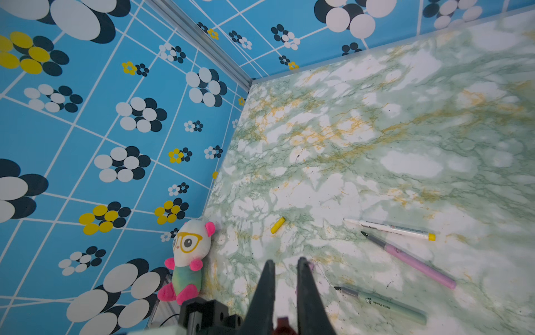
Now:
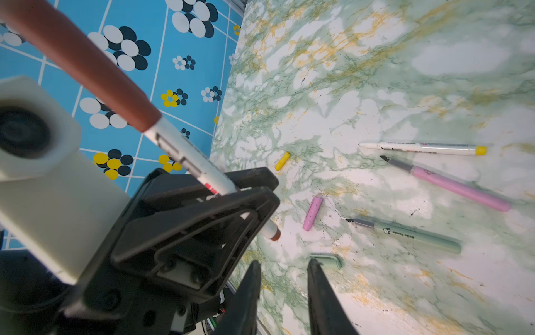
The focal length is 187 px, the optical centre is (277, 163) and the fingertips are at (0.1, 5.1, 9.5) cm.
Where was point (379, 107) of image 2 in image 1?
[358, 190]
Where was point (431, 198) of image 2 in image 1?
[401, 272]
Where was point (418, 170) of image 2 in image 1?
[390, 248]
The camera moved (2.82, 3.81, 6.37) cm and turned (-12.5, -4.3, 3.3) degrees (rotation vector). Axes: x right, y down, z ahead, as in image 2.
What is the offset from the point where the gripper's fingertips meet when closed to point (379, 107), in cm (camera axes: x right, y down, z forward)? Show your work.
Same point in image 1: (358, 190)
Lens distortion: small, but non-square pixels can throw off triangulation
Depth: about 27.0 cm
Right of the camera: about 14.6 cm
Down from the camera: about -7.6 cm
From the fingertips = (right, down, depth) - fingertips = (14.6, -7.6, 27.0) - (0.1, 5.1, 9.5) = (14.5, -12.7, 17.5) cm
Between the fingers? no
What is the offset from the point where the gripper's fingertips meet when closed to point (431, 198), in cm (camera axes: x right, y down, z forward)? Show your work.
Same point in image 1: (401, 272)
Lens distortion: small, but non-square pixels can throw off triangulation
Depth: about 21.6 cm
Right of the camera: about 17.8 cm
Down from the camera: about 3.7 cm
From the fingertips = (right, down, depth) - fingertips = (17.8, 3.7, 21.6) - (0.1, 5.1, 9.5) = (17.7, -1.4, 12.1) cm
Between the fingers? no
